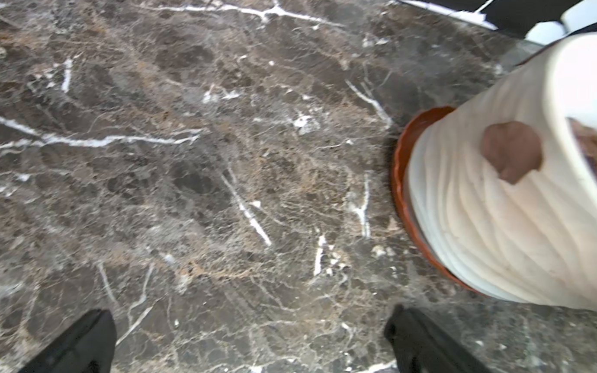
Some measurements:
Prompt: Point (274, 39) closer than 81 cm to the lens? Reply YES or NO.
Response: YES

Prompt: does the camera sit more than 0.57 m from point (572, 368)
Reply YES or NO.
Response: NO

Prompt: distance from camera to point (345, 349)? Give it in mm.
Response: 306 mm

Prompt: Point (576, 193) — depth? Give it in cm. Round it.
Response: 21 cm

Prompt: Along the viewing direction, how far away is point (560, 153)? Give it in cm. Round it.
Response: 22 cm

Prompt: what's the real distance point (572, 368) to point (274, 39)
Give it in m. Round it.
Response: 0.50 m

